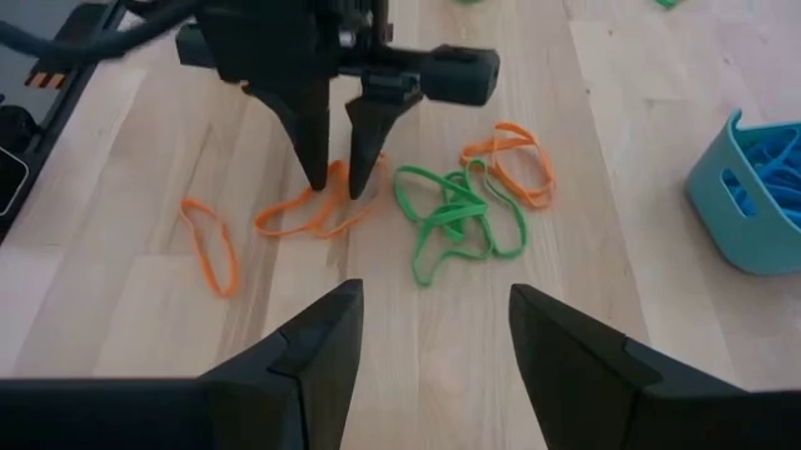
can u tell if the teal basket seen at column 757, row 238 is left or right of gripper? right
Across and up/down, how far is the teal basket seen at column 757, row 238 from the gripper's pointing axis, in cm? right 19.8; down 3.3
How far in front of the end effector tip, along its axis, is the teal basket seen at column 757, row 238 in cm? 12.3
